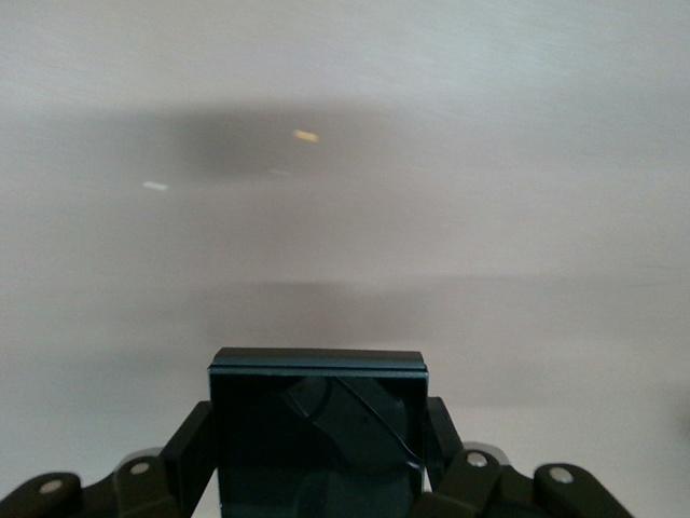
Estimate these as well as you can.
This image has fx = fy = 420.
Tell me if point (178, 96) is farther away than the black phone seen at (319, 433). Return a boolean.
true
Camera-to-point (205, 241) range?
roughly 21.9cm
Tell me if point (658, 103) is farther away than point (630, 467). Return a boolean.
false
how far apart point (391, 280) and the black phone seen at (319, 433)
roughly 10.6cm
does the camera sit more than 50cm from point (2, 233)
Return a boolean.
false
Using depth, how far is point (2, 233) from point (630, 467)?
roughly 39.7cm
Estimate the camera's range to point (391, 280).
roughly 22.4cm
